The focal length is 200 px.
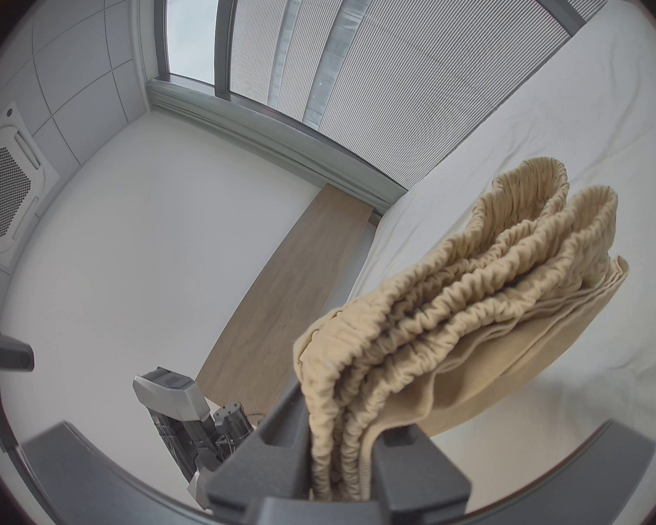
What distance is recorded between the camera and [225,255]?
3.525 ft

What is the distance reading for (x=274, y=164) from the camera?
1.40 metres

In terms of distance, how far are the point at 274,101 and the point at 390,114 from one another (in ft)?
2.69

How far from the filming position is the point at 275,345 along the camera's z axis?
92.2 cm

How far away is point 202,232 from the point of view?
3.547 ft

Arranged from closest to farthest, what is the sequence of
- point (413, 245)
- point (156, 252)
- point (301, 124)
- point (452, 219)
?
point (452, 219)
point (413, 245)
point (156, 252)
point (301, 124)

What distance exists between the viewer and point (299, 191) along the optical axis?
4.531ft

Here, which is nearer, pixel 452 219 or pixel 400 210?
pixel 452 219

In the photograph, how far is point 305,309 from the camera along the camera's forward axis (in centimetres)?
102.0

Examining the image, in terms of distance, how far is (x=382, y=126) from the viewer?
100.3 centimetres

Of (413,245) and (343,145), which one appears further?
(343,145)

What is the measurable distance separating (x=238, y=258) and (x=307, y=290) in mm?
438

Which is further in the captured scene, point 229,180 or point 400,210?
point 229,180

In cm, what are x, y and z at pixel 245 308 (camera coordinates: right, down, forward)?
(-42.5, 23.4, 96.0)

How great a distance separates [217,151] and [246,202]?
558 millimetres

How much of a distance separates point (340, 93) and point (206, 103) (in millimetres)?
998

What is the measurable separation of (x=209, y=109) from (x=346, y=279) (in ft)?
5.19

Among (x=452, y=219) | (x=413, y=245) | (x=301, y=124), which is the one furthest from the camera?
(x=301, y=124)

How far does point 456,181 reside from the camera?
0.61 meters

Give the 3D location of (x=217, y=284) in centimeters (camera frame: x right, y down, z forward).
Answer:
(-60.4, 11.5, 100.8)

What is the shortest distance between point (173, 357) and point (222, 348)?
0.29m

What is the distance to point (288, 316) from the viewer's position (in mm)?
990

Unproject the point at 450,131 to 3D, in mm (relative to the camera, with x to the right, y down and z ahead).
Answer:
(639, -698, 826)
